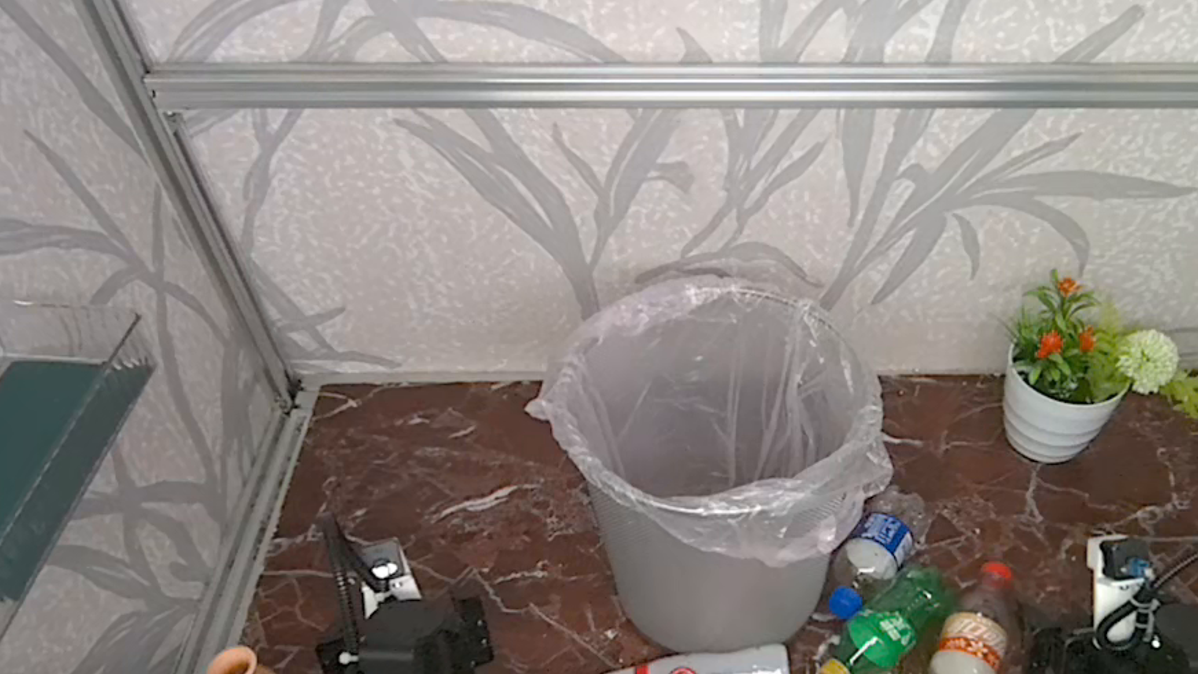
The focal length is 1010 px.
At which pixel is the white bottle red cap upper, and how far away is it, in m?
(762, 673), 0.917 m
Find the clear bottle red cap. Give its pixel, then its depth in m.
(970, 654), 0.933 m
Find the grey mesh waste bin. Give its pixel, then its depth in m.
(673, 579), 0.918 m
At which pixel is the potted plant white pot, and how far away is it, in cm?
(1041, 428), 109.4 cm
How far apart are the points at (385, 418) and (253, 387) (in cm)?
17.8
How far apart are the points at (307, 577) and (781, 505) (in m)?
0.57
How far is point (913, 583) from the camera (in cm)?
99.4
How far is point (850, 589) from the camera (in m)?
1.00
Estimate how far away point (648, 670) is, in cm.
93.6
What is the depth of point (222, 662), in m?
0.86
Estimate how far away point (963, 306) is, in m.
1.20
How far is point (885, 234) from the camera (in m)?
1.13
